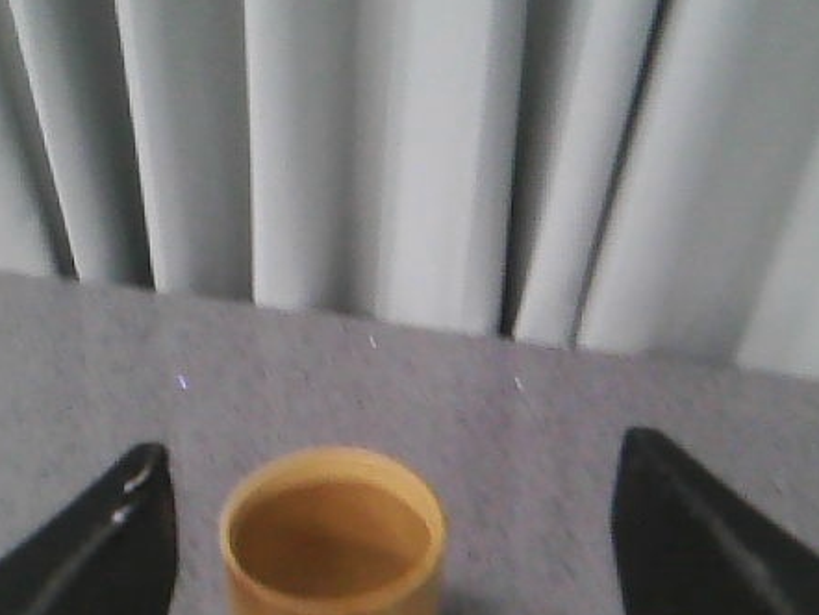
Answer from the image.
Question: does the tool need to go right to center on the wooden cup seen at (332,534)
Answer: no

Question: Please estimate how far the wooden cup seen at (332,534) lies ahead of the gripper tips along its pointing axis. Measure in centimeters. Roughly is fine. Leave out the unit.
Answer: 20

